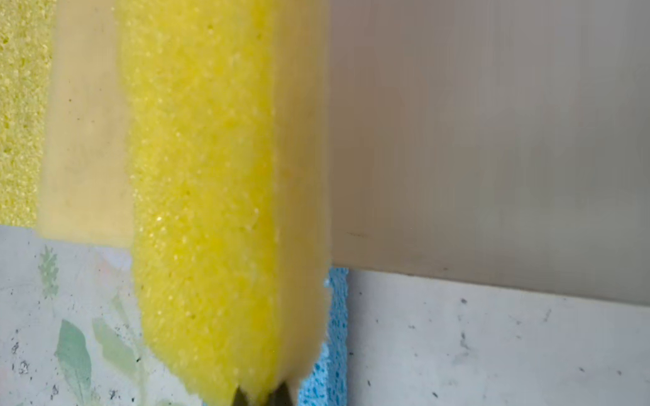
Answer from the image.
**Question:** Can you measure the two-tier shelf at (585, 59) to the point at (162, 68)? (Unit: centimeters)
**Answer:** About 11.4 cm.

**Question:** What's the camera depth reading for the point at (162, 68)? (Unit: centimeters)
**Answer:** About 9.7 cm.

**Question:** camera to the point at (557, 344) longer than camera to the point at (396, 10)? True or false?
**Answer:** True.

**Question:** Estimate depth: the two-tier shelf at (585, 59). (Unit: centimeters)
**Answer:** About 12.5 cm.

**Question:** How far is the point at (129, 191) from the point at (396, 10)? (Unit: centimeters)
**Answer:** About 11.5 cm.

